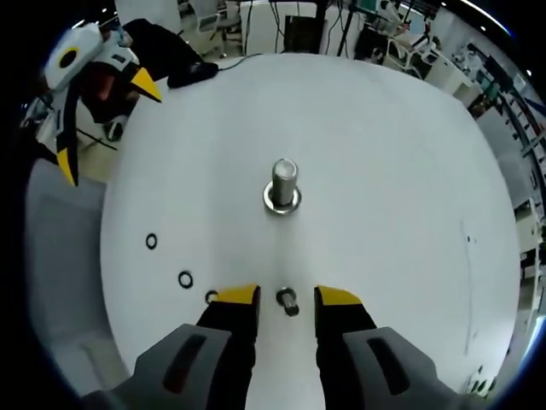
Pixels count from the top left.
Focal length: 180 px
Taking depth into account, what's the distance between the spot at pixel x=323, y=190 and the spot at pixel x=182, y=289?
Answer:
18.5 cm
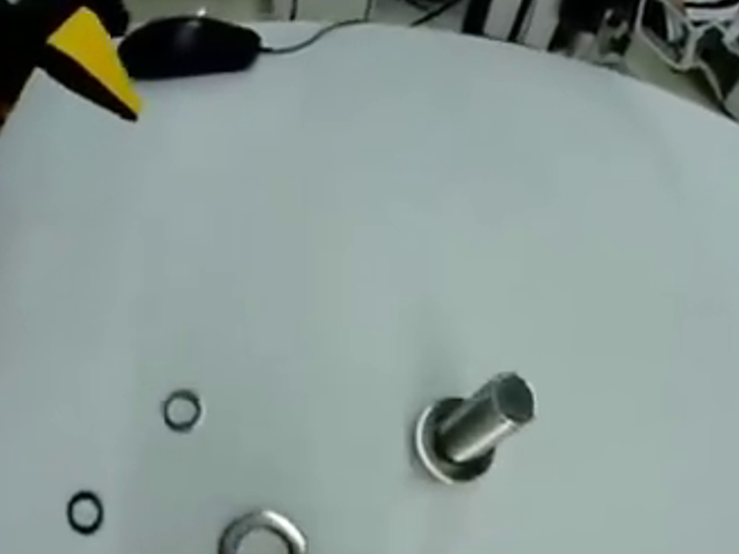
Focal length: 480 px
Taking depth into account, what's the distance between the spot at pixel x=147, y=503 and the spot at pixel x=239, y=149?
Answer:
20.2 cm
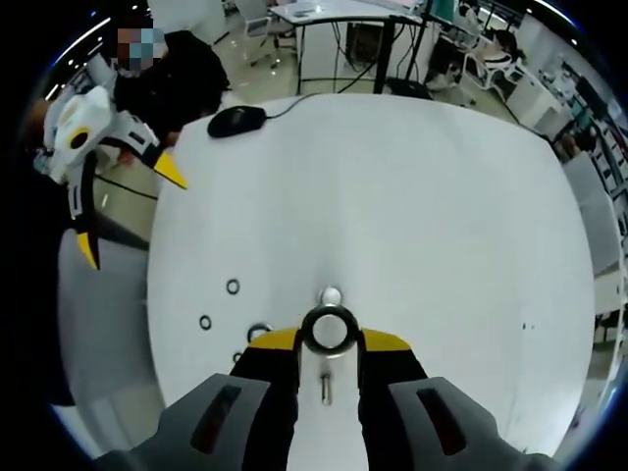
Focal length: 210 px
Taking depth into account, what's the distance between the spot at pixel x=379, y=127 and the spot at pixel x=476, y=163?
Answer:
19.1 cm
